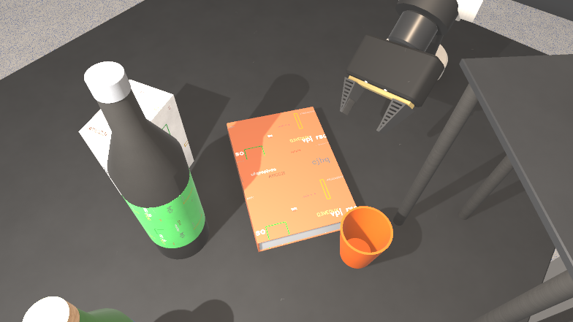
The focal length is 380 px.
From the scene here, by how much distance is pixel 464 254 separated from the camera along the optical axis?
540mm

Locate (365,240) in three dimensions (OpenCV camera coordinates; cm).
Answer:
(11.3, 11.5, 54.4)

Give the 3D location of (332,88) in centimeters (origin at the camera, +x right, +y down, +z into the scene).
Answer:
(8.9, -13.9, 73.0)

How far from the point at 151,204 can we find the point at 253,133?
253mm

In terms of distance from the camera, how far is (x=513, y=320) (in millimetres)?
307

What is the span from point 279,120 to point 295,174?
4.31 inches

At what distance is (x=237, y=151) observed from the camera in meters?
0.60

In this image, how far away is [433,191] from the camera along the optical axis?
601 mm

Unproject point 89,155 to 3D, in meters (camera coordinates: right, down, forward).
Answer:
(-0.318, -0.008, 0.627)

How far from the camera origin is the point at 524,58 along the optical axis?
0.35m

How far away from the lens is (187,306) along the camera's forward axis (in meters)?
0.49

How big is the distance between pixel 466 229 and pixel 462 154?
0.474ft

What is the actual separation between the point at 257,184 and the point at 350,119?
0.23m

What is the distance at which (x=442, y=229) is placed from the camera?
56.2cm

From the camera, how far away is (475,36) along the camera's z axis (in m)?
0.84

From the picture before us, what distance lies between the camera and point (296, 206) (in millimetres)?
546
